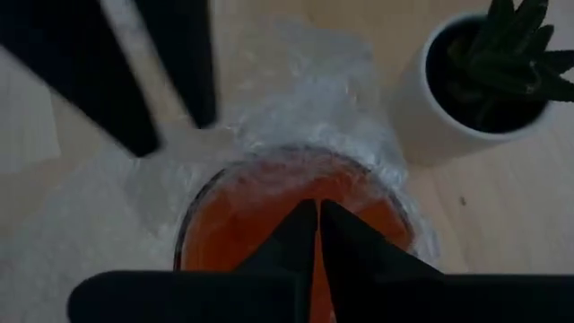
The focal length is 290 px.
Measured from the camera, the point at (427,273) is 5.6 cm away.
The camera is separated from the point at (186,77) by 6.9 cm.
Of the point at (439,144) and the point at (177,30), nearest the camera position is the point at (177,30).
